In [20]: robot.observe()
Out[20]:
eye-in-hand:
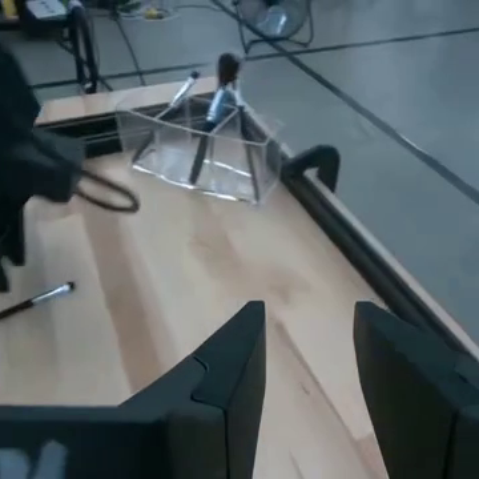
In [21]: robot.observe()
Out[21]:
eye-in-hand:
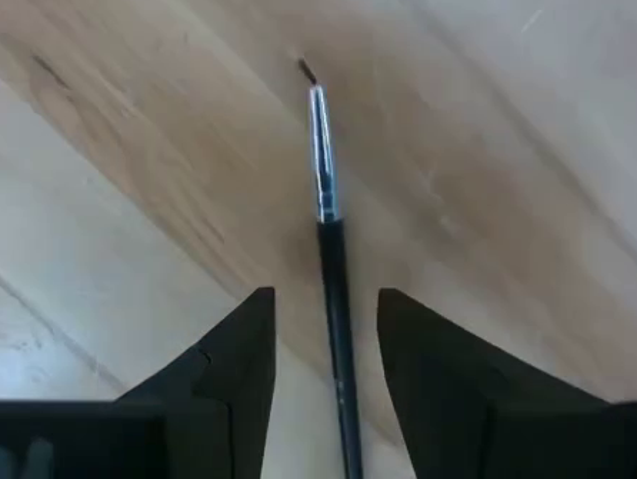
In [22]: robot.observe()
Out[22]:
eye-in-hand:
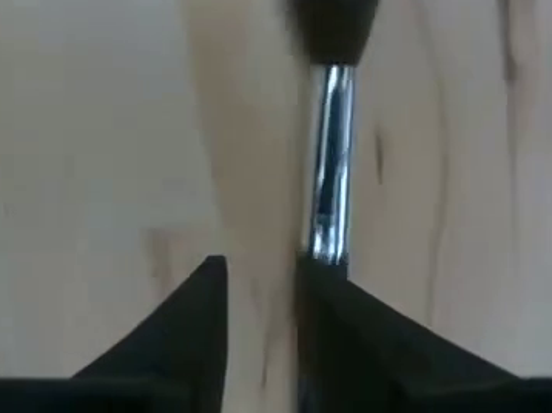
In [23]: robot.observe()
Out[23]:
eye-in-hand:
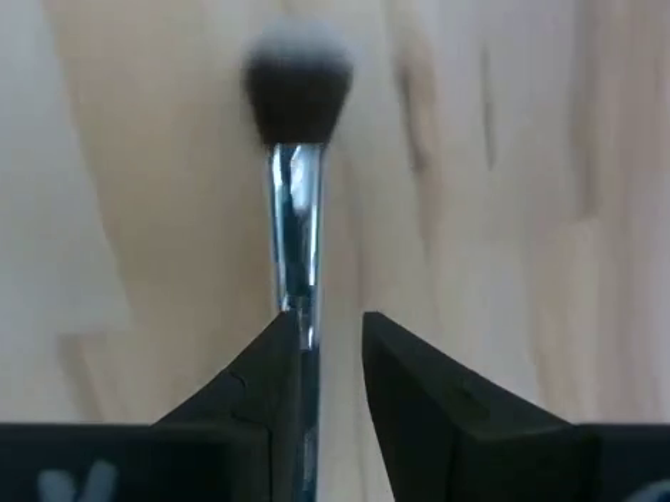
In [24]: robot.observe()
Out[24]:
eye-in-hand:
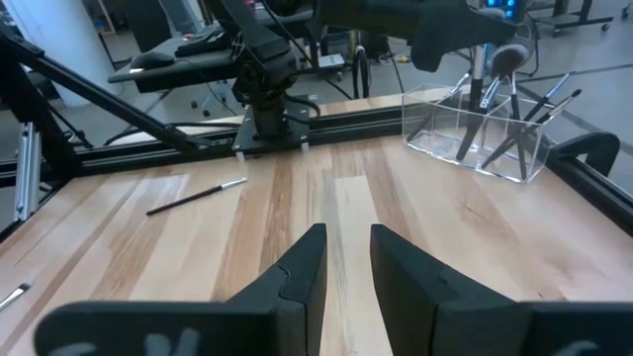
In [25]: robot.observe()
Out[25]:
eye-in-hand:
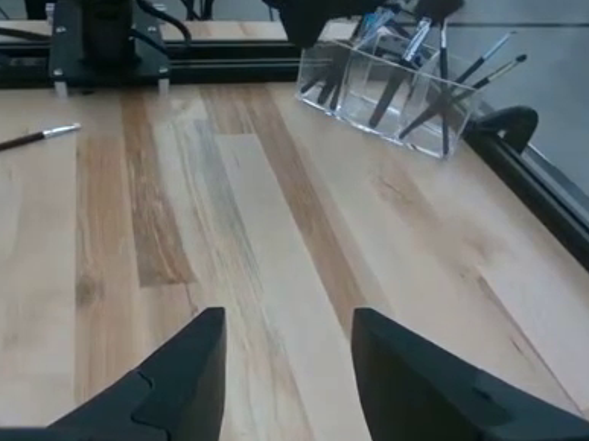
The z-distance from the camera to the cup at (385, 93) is 49.8 cm.
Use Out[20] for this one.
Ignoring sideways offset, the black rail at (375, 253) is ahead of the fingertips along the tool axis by 28.9 cm.
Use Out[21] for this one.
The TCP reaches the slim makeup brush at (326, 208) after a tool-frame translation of 0.1 cm left, 2.2 cm up and 0.5 cm forward.
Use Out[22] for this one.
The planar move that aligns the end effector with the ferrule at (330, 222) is 2.0 cm right and 0.1 cm up.
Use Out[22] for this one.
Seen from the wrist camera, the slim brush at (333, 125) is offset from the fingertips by 2.0 cm right.
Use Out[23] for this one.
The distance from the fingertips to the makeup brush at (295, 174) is 3.7 cm.
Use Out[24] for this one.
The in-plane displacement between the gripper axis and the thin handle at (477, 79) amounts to 19.0 cm right and 3.2 cm up.
